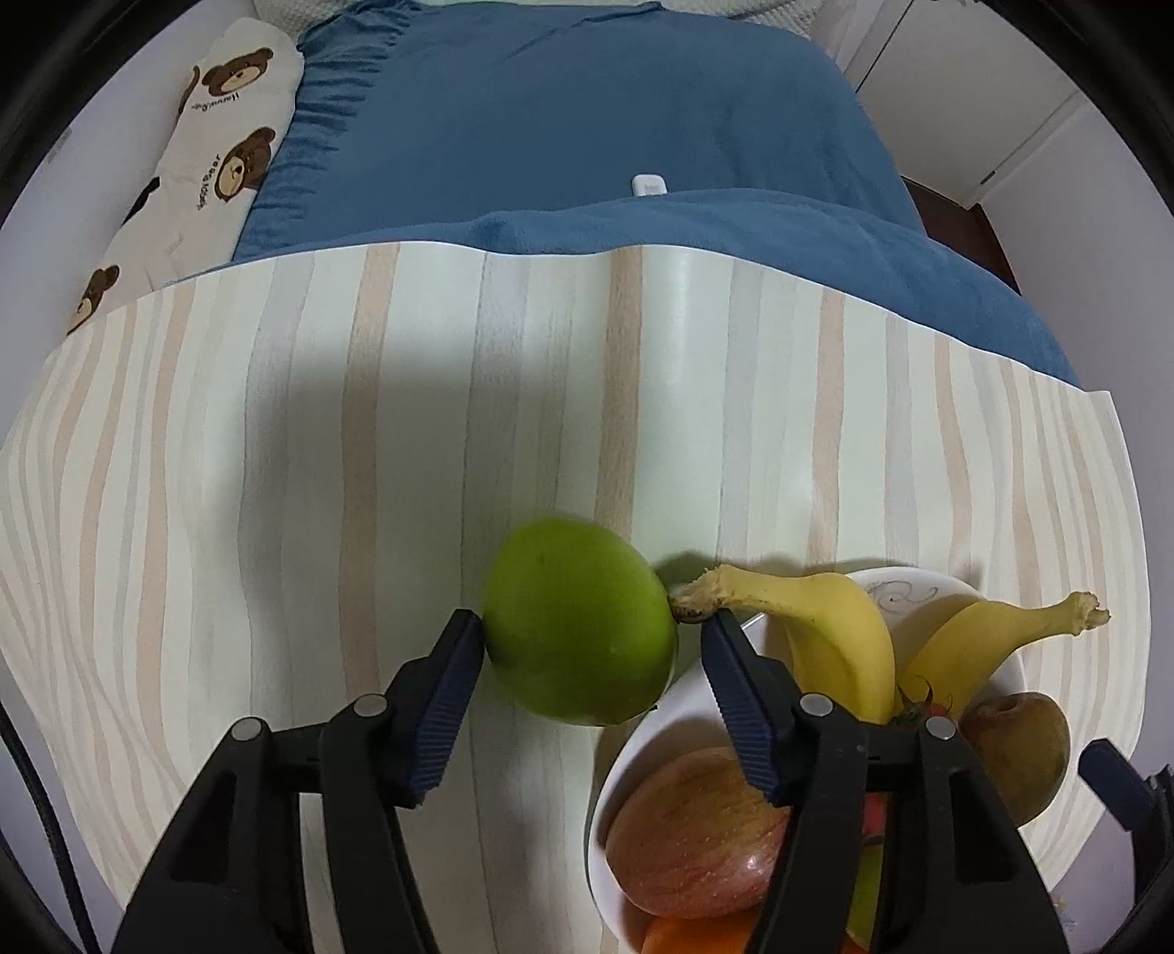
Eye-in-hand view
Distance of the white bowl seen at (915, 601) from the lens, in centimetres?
13.4 centimetres
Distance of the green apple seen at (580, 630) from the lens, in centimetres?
10.4 centimetres
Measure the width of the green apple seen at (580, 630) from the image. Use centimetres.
5.1 centimetres
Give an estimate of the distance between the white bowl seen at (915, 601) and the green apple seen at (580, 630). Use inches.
5.0 inches
